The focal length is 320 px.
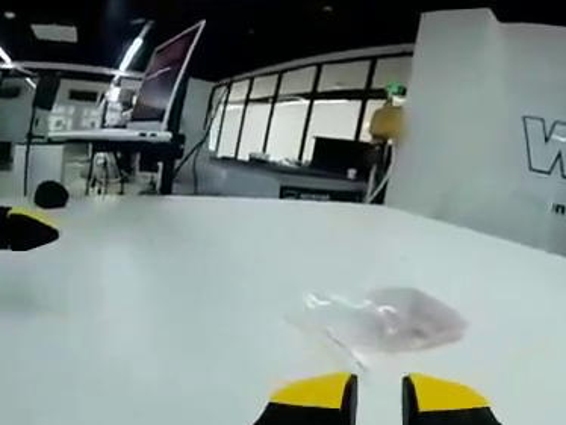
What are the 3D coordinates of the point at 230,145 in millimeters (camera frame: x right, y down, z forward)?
(-998, -1210, 5775)

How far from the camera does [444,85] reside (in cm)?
246.0

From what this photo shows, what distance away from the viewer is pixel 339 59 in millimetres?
4201

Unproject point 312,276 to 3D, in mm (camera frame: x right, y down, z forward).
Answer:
(31, 69, 343)

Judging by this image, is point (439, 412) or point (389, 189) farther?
point (389, 189)

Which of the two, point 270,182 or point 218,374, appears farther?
point 270,182

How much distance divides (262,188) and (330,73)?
277.8 cm

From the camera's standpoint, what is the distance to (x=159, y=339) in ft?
0.615

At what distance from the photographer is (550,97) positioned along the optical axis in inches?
70.16

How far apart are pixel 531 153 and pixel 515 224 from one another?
614mm

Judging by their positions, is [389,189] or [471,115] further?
[389,189]

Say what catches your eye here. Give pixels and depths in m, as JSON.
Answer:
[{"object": "bag", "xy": [382, 318], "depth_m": 0.255}, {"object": "stand", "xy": [171, 165], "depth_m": 0.792}, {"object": "white table", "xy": [139, 366], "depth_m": 0.156}]

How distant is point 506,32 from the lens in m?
2.017

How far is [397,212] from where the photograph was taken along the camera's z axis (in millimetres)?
1027

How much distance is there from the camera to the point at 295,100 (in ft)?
15.794

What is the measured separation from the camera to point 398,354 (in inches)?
7.85

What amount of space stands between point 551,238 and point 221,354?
2.636m

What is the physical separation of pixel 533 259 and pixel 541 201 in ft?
6.289
